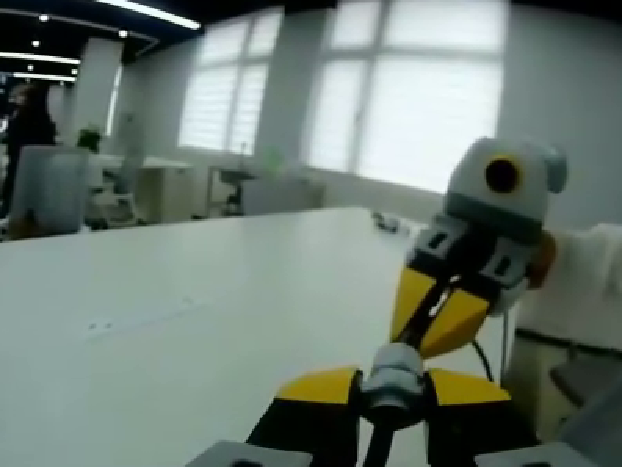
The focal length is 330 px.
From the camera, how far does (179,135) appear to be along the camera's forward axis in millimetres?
4183

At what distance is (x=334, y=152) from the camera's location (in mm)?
2840

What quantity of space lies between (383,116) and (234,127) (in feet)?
5.87

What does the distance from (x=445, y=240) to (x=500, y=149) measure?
0.07 metres

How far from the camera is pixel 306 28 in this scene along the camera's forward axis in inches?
112.50

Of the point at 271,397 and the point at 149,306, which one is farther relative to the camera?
the point at 149,306

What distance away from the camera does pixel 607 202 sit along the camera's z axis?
157.8 centimetres

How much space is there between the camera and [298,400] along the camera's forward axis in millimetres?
84

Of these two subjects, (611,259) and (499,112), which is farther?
(499,112)

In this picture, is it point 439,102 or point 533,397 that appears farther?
point 439,102

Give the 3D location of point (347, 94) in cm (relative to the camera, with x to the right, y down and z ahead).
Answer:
(27.4, -120.2, 269.5)

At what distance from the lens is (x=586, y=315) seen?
22.1 centimetres

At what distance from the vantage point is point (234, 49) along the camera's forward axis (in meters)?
3.46

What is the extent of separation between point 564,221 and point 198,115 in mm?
4113

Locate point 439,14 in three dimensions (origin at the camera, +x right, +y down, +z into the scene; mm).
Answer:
(940, -1783, 2108)

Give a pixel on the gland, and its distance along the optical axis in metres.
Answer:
(397, 381), 0.094 metres

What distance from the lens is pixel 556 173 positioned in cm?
19.0

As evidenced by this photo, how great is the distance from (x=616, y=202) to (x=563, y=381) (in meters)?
1.57
